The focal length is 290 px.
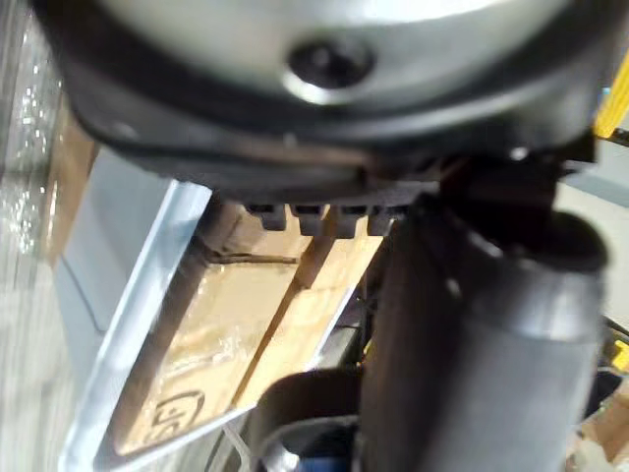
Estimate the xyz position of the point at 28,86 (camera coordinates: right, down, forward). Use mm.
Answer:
(-556, -309, 529)

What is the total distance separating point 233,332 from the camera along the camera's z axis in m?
0.399

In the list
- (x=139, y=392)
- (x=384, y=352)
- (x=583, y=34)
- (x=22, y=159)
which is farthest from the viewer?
(x=22, y=159)

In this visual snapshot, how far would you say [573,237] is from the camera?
4.8 centimetres

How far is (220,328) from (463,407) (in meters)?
0.370

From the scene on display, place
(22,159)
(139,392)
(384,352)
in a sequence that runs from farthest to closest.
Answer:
(22,159), (139,392), (384,352)

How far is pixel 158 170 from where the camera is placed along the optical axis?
0.063 metres

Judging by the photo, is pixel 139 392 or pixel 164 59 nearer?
pixel 164 59

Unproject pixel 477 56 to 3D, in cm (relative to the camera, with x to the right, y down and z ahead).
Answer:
(2.2, -2.9, 4.4)

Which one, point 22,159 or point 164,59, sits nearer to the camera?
point 164,59

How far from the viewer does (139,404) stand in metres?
0.347

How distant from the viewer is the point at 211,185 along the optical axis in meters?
0.069

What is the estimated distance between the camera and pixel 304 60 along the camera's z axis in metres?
0.045

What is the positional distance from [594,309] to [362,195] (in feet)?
0.157

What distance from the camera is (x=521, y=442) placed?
0.049 metres

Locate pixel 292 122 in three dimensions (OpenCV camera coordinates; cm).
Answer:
(-0.6, -2.2, 5.0)

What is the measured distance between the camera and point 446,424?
0.050 meters

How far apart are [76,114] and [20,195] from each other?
837 mm

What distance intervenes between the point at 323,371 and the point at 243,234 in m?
0.206

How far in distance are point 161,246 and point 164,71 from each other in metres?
0.258

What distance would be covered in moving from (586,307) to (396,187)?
3.8 cm

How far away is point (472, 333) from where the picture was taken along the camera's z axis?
0.045m

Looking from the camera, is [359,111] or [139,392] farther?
[139,392]
